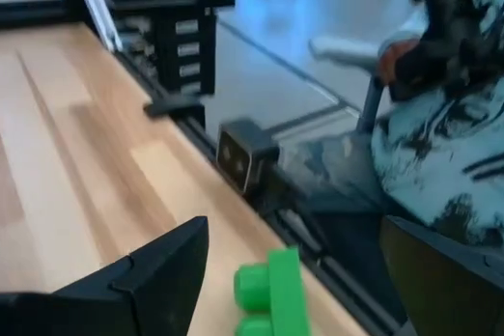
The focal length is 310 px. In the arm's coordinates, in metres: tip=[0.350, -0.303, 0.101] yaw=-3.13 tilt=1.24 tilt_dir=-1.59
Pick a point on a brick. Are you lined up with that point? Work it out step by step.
Brick: at (271, 299)
Going straight down, the gripper lands at: (280, 323)
Gap right in the picture ~ -0.004 m
Gap up in the picture ~ 0.012 m
Picture right, in the arm's axes = (cos(yaw), sin(yaw)) = (cos(-3.13), sin(-3.13)) = (-1.000, -0.012)
Picture up, in the arm's axes = (-sin(yaw), cos(yaw)) = (0.012, -1.000)
Move = gap right * picture right + gap up * picture up = -0.004 * (-1.000, -0.012) + 0.012 * (0.012, -1.000) = (0.004, -0.012) m
New position = tip + move = (0.350, -0.303) + (0.004, -0.012) = (0.354, -0.315) m
Length of the move = sqrt(0.004**2 + (-0.012)**2) = 0.013 m
Lined up (within 0.02 m)? 0.013 < 0.02, so yes
